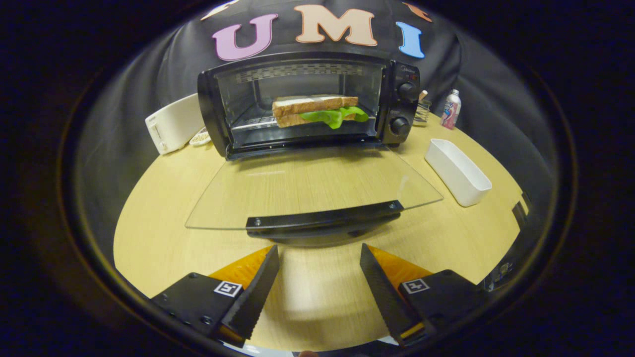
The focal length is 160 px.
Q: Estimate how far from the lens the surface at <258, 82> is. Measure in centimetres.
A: 27.9 centimetres
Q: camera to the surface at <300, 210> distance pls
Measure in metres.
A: 0.193 metres
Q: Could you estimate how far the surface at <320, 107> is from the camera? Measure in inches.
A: 8.1 inches
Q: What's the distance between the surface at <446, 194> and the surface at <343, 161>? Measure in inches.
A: 7.5 inches
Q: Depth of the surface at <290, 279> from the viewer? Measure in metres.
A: 0.131 metres
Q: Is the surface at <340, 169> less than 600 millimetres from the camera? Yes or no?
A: yes
